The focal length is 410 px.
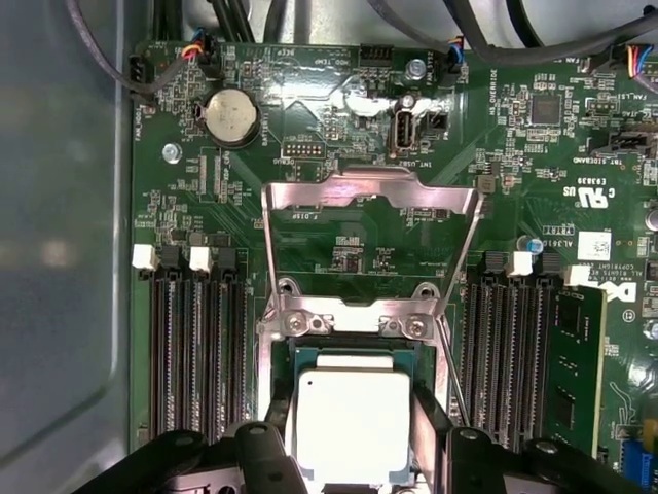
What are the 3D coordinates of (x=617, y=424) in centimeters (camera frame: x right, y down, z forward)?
(11.9, 7.0, 16.5)

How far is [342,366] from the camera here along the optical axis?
0.153 m

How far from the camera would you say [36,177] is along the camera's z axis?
11.2cm

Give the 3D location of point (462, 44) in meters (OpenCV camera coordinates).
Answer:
(0.048, -0.074, 0.142)

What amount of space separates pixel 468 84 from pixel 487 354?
4.21 inches

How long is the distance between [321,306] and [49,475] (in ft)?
0.329

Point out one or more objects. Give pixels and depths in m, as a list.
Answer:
- memory stick [575,350]: 0.143 m
- cpu [356,411]: 0.148 m

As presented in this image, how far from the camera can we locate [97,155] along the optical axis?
141 mm

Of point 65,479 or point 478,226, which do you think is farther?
point 478,226

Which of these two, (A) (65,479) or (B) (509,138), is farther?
(B) (509,138)

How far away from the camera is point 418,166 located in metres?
0.161

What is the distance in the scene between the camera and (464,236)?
161 millimetres

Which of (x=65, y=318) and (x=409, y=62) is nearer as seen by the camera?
(x=65, y=318)

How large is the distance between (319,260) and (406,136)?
0.058 m

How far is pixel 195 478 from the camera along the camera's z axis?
0.093 metres

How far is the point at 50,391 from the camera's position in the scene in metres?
0.121

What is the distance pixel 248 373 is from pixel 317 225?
0.065 m

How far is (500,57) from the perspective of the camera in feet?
0.475
